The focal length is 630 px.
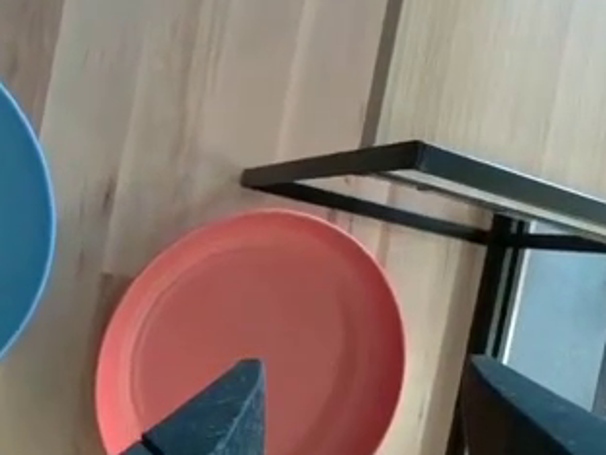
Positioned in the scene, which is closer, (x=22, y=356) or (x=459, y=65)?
(x=459, y=65)

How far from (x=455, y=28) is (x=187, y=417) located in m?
0.237

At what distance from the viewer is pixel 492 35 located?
0.283 m

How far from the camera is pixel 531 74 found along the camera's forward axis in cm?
29.4

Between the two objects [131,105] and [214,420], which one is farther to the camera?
[131,105]

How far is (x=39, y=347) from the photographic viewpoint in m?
0.343

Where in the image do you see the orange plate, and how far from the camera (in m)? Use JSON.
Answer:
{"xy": [296, 325], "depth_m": 0.405}

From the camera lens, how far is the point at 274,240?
1.263 ft

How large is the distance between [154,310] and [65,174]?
0.089 m

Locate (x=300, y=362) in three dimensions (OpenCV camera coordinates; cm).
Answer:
(-0.2, 8.9, 40.8)

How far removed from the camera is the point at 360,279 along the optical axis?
0.406 meters

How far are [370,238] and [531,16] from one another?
7.25 inches

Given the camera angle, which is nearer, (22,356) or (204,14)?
(22,356)

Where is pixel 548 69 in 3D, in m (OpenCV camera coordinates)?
(0.115, -0.073, 0.299)

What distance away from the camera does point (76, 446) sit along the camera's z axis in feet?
1.161

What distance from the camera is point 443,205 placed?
0.459m

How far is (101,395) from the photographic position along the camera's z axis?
13.06 inches

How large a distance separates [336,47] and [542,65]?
15.4cm
